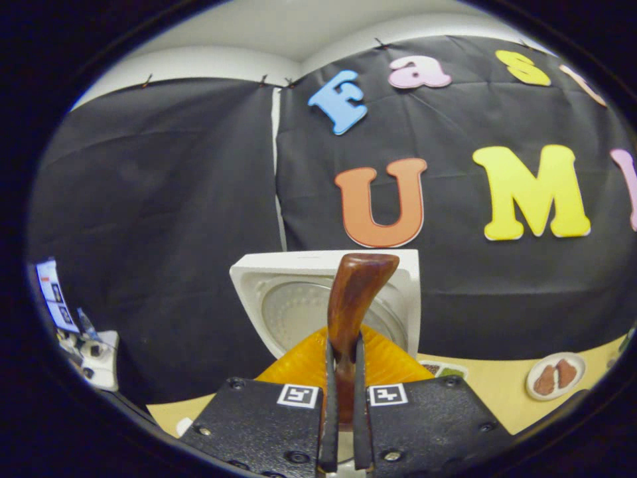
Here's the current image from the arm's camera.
From where the camera sits, does the lid @ (294, 307) lie nearer than the point at (216, 357)? Yes or no?

yes

From where the camera sits, does the point at (259, 153) lie nearer than the point at (363, 128)? Yes or no?

no

From where the camera sits, does the point at (184, 272) lie nearer than the point at (369, 164)? Yes or no?

no

How far away from the viewer does the point at (220, 241) sit? A rough figure will do. Tell me briefly.

87 cm from the camera.

Can you tell how far the point at (196, 253) is from the camera? A rough figure will do. Tell me briefly.

Around 82 cm.

